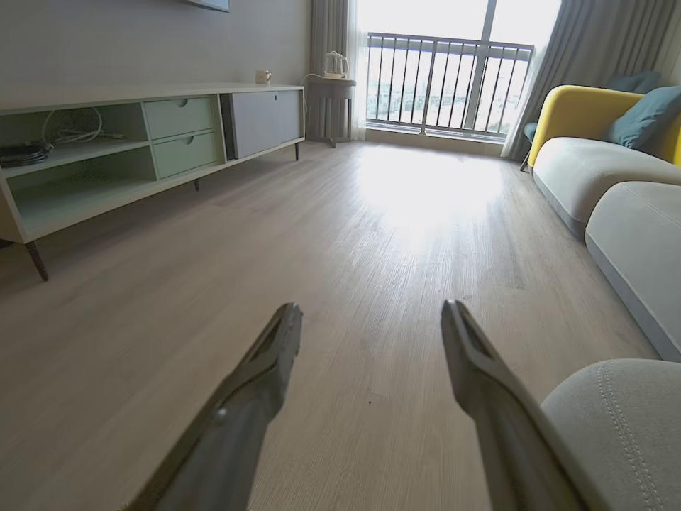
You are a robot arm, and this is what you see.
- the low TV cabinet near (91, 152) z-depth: 4 feet.
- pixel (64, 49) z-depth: 4 feet.
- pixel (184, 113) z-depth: 5 feet.
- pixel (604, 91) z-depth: 7 feet.
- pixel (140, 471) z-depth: 2 feet.
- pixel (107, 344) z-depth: 3 feet.
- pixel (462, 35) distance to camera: 11 feet.
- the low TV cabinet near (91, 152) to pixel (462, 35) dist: 11 feet.
